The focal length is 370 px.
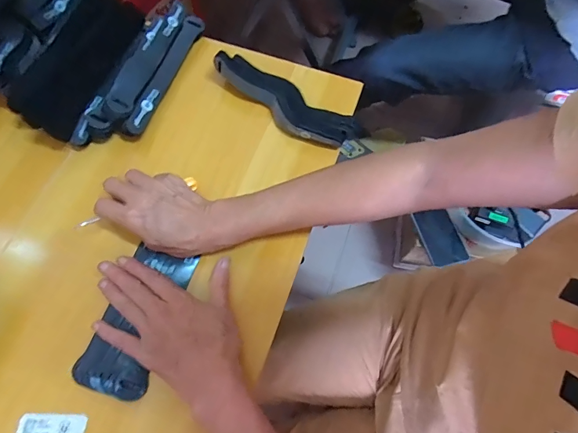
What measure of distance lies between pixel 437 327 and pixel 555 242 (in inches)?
6.58

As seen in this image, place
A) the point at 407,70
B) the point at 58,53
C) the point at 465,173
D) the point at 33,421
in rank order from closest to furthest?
the point at 465,173
the point at 33,421
the point at 58,53
the point at 407,70

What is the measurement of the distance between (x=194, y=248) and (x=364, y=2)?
1047 mm

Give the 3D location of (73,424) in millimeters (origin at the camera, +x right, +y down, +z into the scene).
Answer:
(-192, 186, 328)

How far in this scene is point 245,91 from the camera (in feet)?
1.497

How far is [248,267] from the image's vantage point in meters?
0.401

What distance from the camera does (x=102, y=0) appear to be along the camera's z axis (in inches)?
18.05

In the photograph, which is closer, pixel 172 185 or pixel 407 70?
pixel 172 185

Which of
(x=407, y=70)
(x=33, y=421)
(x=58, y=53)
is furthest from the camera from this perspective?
(x=407, y=70)

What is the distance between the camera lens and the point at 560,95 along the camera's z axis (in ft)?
2.625

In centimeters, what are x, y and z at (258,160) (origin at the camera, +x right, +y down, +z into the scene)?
(-4.3, -7.8, 50.8)

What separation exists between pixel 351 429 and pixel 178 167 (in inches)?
15.84

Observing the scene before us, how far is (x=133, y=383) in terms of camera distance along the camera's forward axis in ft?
1.111

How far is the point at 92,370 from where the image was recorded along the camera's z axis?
1.113 ft

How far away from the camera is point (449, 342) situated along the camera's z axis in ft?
1.141

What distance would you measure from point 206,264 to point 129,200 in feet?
0.344

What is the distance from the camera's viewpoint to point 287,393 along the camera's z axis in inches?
19.32

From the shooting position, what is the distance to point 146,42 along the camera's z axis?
1.544 ft

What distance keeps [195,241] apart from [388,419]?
0.289m

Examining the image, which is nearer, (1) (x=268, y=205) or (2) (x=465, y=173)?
(2) (x=465, y=173)

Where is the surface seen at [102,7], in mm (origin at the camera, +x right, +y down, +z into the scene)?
(-233, -262, 461)

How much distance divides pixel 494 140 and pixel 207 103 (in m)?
0.350

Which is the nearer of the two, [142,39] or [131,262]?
[131,262]
